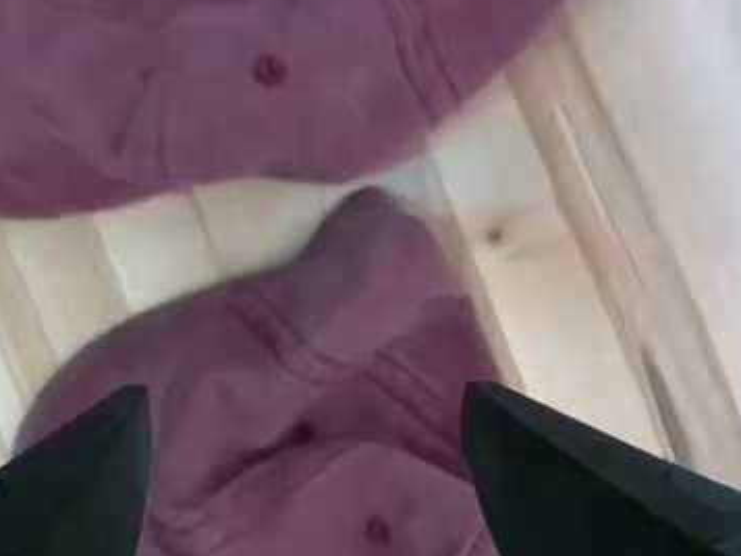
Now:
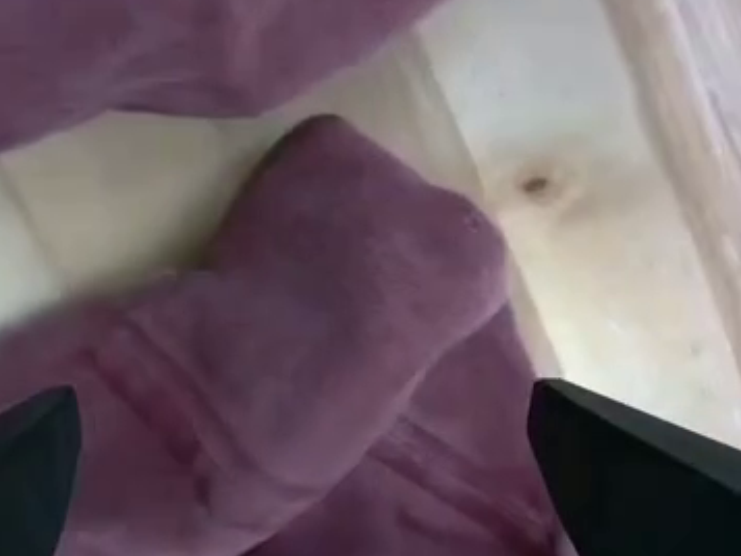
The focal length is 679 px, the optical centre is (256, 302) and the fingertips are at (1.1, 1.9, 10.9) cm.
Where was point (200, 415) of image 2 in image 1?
[281, 326]
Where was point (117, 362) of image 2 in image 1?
[243, 306]
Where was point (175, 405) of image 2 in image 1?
[272, 322]
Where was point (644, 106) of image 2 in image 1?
[560, 200]
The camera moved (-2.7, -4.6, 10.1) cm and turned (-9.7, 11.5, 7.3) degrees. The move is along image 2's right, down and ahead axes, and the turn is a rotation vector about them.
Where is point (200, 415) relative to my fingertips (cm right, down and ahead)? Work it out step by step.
Same point in image 1: (281, 326)
Lens distortion: small
Corrected for the turn = (281, 326) rotated by (9.7, -11.5, -7.3) degrees = (139, 215)
Shift in y = 215 − 415 = -200 px
Pixels from centre = 215 − 302 = -87 px
Depth = (focal length × move down − pixels from centre × move ahead) ÷ shift = (679 × (-4.6) − (-87) × 10.1) ÷ (-200) = (-3123.4 − (-878.7)) ÷ (-200) = -2244.7 ÷ (-200) = 11.2 cm
Right of the camera = (x − centre x) × depth ÷ focal length = (200 − 256) × 11.2 ÷ 679 = -0.9 cm
Down from the camera = (y − centre y) × depth ÷ focal length = (415 − 302) × 11.2 ÷ 679 = 1.9 cm
Offset = (right, down, depth) − fingertips = (-0.9, 1.9, 11.2) − (1.1, 1.9, 10.9) = (-2.0, 0.0, 0.3) cm
Between the fingers? yes
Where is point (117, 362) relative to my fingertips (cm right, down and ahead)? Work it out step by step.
Same point in image 1: (243, 306)
Lens distortion: small
Corrected for the turn = (243, 306) rotated by (9.7, -11.5, -7.3) degrees = (96, 199)
Shift in y = 199 − 362 = -163 px
Pixels from centre = 199 − 302 = -103 px
Depth = (focal length × move down − pixels from centre × move ahead) ÷ shift = (679 × (-4.6) − (-103) × 10.1) ÷ (-163) = (-3123.4 − (-1040.3)) ÷ (-163) = -2083.1 ÷ (-163) = 12.8 cm
Right of the camera = (x − centre x) × depth ÷ focal length = (117 − 256) × 12.8 ÷ 679 = -2.6 cm
Down from the camera = (y − centre y) × depth ÷ focal length = (362 − 302) × 12.8 ÷ 679 = 1.1 cm
Offset = (right, down, depth) − fingertips = (-2.6, 1.1, 12.8) − (1.1, 1.9, 10.9) = (-3.7, -0.8, 1.9) cm
Between the fingers? no
